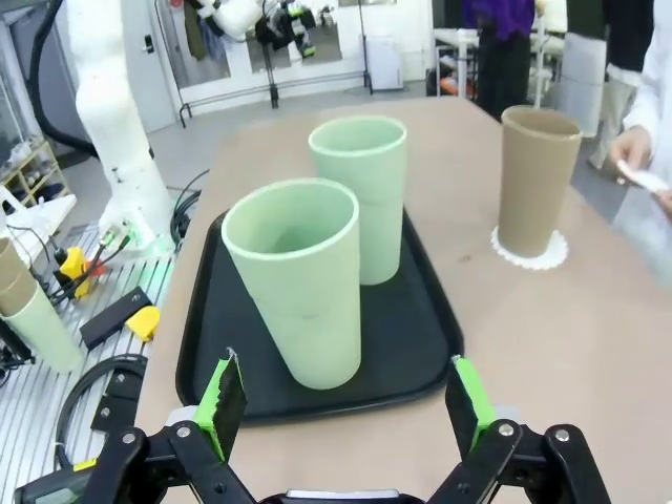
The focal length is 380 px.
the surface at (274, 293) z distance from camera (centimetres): 22
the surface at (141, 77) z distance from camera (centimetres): 331
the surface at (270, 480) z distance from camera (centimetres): 25
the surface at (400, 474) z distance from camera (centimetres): 25
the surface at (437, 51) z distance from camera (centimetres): 309
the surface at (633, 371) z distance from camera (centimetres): 27
